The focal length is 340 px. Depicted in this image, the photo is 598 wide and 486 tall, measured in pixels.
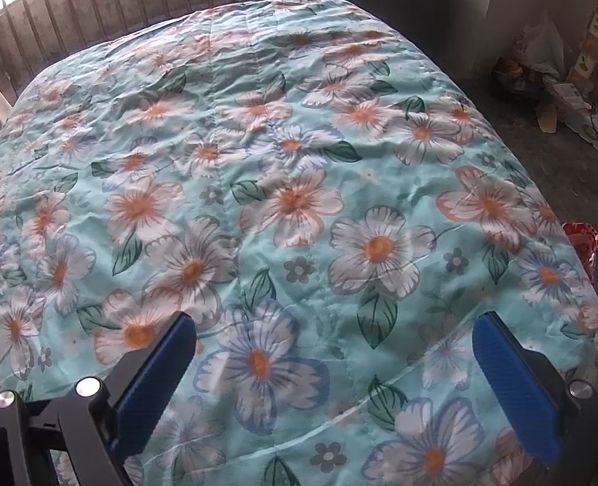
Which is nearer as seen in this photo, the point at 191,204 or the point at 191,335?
the point at 191,335

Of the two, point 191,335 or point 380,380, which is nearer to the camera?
point 191,335

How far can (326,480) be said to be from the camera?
162 mm

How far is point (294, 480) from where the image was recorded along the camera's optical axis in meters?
0.163

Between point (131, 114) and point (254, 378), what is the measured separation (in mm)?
311

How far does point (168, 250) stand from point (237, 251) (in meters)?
0.054

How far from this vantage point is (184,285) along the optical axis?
0.227m

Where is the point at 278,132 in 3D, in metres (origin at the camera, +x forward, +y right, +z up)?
(0.300, -0.020, 0.100)

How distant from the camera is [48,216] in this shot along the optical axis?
267 millimetres

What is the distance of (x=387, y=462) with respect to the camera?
0.544 feet

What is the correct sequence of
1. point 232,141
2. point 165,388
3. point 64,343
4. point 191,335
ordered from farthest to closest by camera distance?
point 232,141 > point 64,343 > point 191,335 > point 165,388

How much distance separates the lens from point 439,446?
0.167 metres

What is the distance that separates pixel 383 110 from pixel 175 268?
9.28 inches

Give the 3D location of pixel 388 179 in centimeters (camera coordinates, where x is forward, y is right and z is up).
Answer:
(26.1, 7.0, 5.0)

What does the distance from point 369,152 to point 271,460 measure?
0.241 m

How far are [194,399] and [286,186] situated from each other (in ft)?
0.555

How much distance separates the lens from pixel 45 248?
24.9 centimetres

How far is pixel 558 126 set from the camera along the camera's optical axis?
104.3cm

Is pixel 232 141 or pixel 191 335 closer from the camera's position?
pixel 191 335

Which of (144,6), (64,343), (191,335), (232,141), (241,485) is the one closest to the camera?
(191,335)

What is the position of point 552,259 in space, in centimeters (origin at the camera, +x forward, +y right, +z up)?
(22.0, 20.2, -1.7)

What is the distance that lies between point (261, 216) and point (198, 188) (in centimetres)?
6.3

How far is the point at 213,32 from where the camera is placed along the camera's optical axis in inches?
16.08
